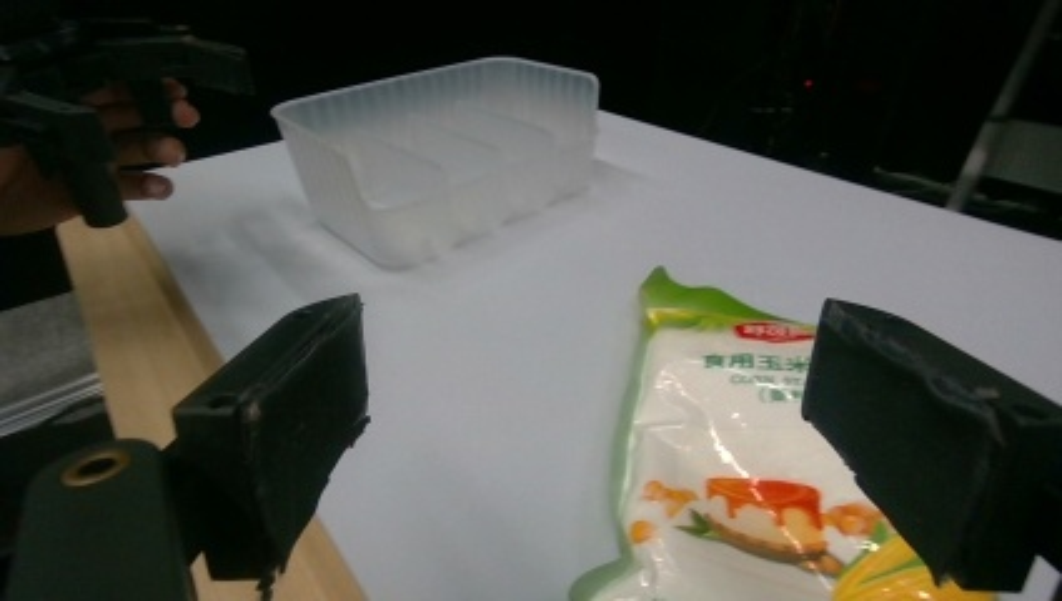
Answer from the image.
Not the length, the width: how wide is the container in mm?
239
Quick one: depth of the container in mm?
366
